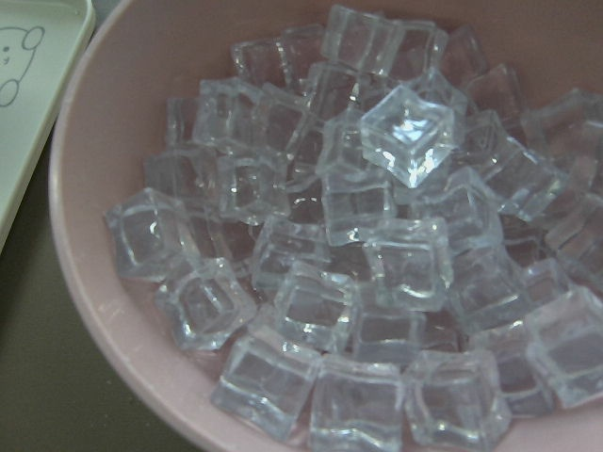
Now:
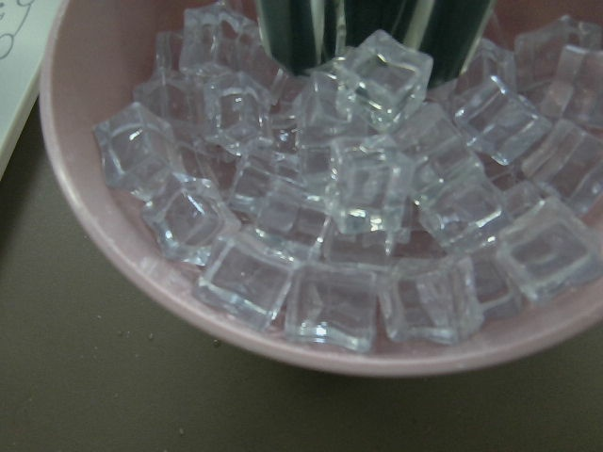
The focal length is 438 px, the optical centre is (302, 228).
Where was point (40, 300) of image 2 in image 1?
[45, 361]
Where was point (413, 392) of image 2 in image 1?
out of view
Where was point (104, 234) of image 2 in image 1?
[115, 347]
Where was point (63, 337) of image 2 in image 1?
[68, 400]
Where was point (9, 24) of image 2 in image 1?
[14, 70]
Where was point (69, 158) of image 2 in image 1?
[79, 256]
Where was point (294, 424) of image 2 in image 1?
out of view
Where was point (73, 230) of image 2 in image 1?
hidden
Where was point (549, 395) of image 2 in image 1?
out of view
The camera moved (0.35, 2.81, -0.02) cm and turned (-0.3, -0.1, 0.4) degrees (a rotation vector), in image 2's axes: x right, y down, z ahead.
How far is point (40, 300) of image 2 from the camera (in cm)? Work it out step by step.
In image 1: (45, 361)
Lens distortion: small
Corrected for the turn = (45, 361) rotated by (0.3, 0.1, -0.4) degrees = (47, 360)
Parallax in y = 360 - 300 = 60 px
Pixels from centre = 360 - 228 = 132 px
Depth = (focal length × move down - pixels from centre × move ahead) / parallax = (438 × 2.81 - 132 × (-0.02)) / 60 = (1230.78 - (-2.64)) / 60 = 1233.42 / 60 = 20.6 cm
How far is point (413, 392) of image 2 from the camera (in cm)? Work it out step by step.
In image 1: out of view, so can't triangulate
Depth by eye ≈ 18.5 cm
